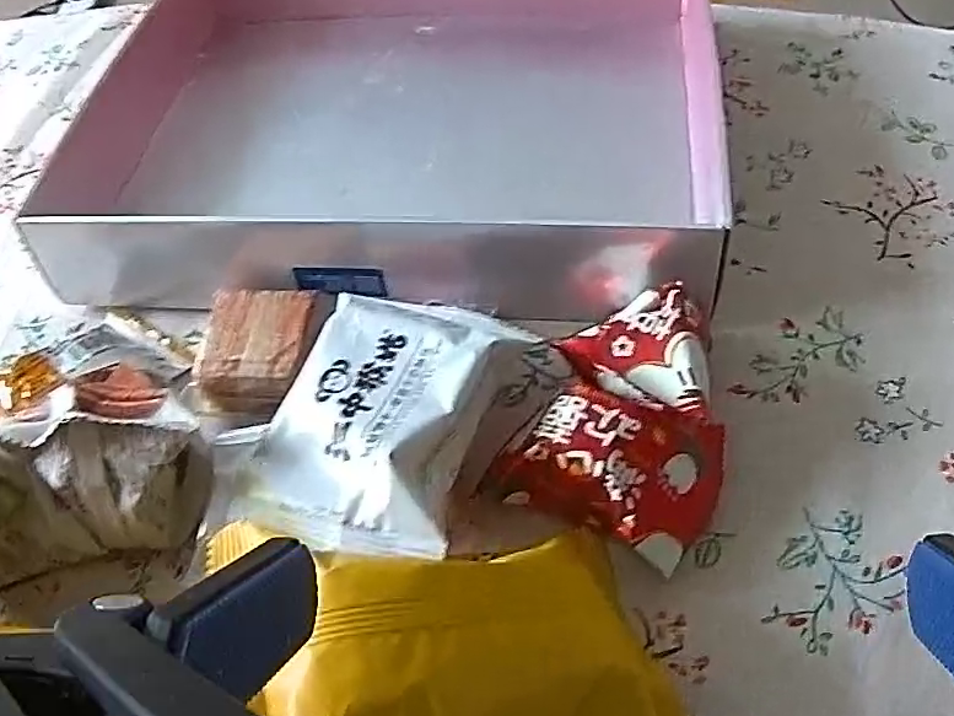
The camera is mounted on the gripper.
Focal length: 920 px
Please, the length of the red packet at (629,469)? Measure in cm. Leave out the unit.
5.6
camera to the red packet at (629,469) distance pls
Measure in cm. Leave out the unit.
24.1
Before I do anything, I need to know how wide the red packet at (629,469) is. Measure in cm. Leave out the unit.
3.8
Tell me the distance from the camera to the pink box at (472,119). Measure in cm. Leave out the unit.
37.7
